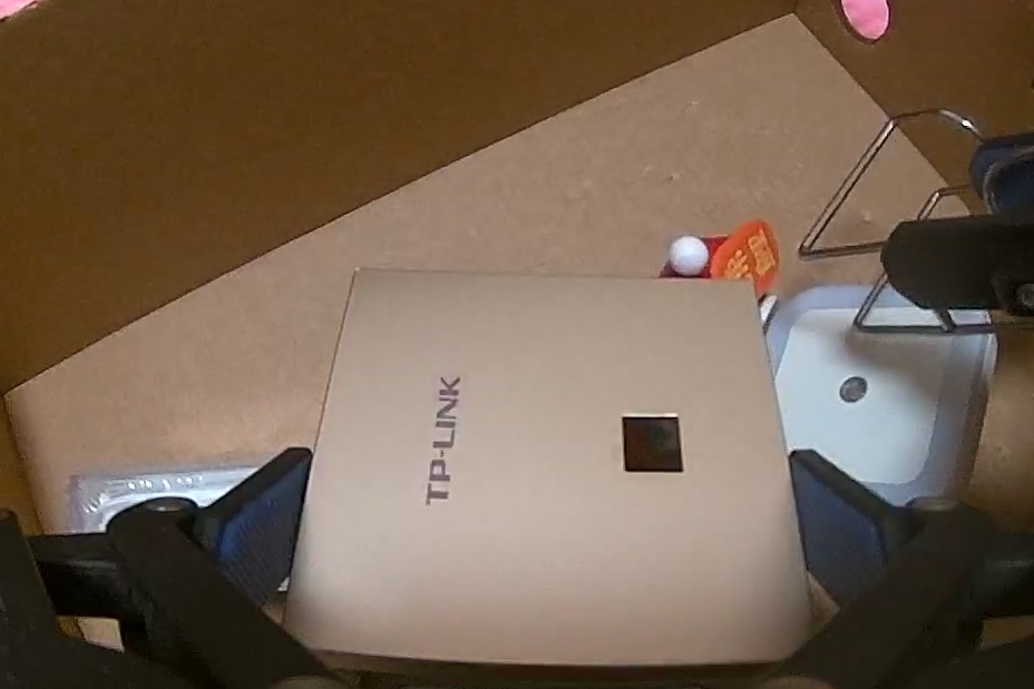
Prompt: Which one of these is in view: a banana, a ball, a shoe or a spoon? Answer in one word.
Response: Ball

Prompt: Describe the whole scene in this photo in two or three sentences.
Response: A gold TP-LINK box sits between two gripper jaws with dark blue pads, inside what looks like a large brown cardboard box. Behind it are a small white ball and an orange item with yellow markings, with a pale tray-like object and bent metal wire on the right. Part of a clear plastic item shows on the left.

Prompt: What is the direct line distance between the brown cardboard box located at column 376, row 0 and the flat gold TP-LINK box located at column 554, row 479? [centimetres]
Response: 13.0 cm

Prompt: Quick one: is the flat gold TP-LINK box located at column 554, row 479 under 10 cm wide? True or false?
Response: true

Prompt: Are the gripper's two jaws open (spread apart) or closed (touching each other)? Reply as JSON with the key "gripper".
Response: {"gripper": "open"}

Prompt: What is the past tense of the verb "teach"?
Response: It is "taught".

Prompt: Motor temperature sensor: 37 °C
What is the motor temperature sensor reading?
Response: 37 °C

